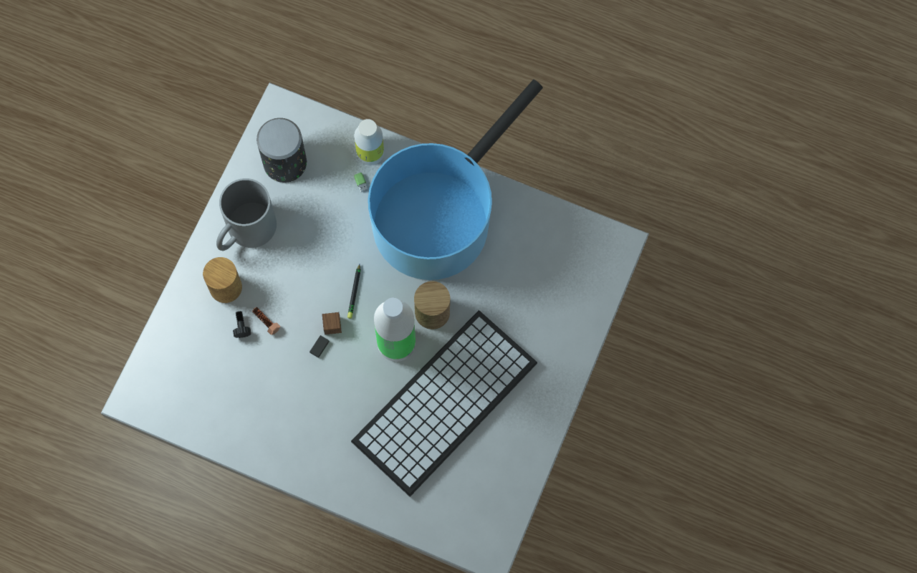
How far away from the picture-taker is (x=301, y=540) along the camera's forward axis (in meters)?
3.306

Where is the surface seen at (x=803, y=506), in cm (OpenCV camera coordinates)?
(72.4, 46.1, 333.8)

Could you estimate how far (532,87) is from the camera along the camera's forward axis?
259.4cm

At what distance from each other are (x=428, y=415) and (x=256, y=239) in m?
0.408

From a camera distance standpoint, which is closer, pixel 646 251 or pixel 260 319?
pixel 260 319

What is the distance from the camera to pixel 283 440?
255.3cm

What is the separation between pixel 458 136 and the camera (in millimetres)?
3592

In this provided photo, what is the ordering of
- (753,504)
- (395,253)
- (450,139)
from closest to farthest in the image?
(395,253)
(753,504)
(450,139)

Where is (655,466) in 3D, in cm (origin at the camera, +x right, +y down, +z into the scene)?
(41.7, 38.1, 336.1)

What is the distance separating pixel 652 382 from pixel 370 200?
41.96 inches

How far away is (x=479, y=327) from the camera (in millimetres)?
2597

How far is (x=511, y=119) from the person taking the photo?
259.2cm

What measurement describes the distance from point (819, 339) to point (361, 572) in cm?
110.7

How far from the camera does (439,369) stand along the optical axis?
2575mm

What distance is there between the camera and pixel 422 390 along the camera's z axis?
2567 mm

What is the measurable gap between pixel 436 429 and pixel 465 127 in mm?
1209

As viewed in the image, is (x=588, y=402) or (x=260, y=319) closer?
(x=260, y=319)

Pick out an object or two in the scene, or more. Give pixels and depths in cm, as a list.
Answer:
- bolt [266, 321]: 259.9 cm
